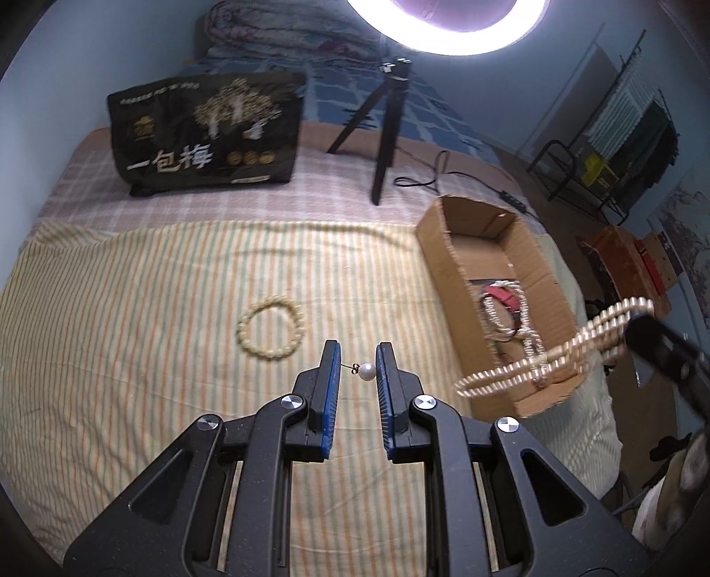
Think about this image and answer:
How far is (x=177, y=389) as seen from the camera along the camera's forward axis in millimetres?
176

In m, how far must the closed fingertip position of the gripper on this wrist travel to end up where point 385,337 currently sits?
0.133

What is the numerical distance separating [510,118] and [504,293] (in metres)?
1.979

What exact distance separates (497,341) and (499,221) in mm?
184

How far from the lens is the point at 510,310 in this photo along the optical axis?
244 millimetres

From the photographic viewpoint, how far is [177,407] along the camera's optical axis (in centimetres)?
16.9

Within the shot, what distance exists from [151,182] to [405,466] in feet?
1.345

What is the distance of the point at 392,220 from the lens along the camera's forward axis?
0.352m

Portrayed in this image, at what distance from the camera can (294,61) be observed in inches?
28.31

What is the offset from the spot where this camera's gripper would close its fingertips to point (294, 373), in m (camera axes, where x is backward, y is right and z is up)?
(-0.086, -0.051, -0.043)

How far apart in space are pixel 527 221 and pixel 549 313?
0.859ft

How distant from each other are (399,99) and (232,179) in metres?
0.230

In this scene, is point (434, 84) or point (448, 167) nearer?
point (448, 167)

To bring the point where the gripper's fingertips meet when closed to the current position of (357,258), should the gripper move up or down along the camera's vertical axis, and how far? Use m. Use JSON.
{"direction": "up", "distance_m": 0.058}

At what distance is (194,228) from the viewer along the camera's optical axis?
257mm

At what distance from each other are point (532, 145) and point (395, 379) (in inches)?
95.23

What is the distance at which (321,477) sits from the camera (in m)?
0.175

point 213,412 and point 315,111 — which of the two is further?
point 315,111

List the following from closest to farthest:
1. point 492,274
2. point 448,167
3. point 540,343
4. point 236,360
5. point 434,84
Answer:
point 236,360 < point 540,343 < point 492,274 < point 448,167 < point 434,84

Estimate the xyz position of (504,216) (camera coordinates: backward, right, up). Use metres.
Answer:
(-0.351, 0.217, 0.093)

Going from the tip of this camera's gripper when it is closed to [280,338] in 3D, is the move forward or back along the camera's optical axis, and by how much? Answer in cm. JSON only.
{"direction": "forward", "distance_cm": 9.9}

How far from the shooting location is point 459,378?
254 mm

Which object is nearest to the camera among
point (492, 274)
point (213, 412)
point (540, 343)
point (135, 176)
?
point (213, 412)

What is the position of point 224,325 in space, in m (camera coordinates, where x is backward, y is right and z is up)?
(-0.219, -0.115, -0.039)

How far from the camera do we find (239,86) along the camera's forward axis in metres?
0.211

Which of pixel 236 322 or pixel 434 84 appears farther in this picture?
pixel 434 84

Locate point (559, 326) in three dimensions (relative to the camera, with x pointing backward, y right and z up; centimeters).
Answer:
(-28.6, 27.1, -6.0)
